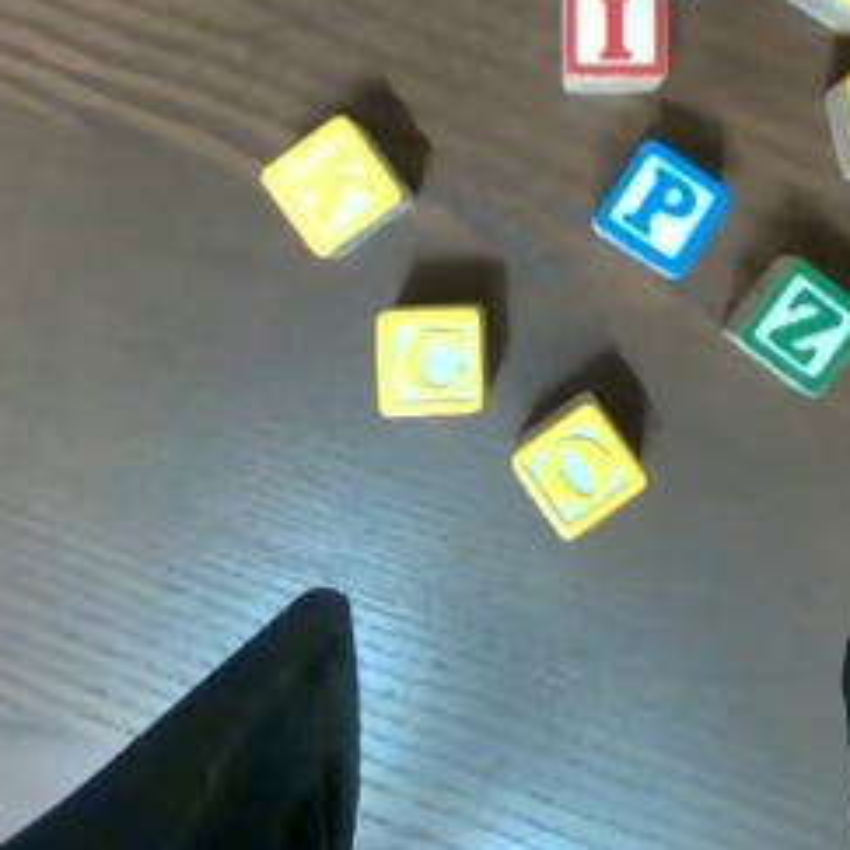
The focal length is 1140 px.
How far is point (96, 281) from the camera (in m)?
0.35
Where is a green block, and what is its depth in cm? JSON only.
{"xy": [802, 323], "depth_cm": 33.0}
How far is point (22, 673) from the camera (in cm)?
35.0
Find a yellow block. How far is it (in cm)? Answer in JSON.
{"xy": [575, 463], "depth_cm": 32.7}
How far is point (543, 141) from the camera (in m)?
0.36
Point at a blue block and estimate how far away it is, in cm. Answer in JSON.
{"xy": [662, 215], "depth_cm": 32.8}
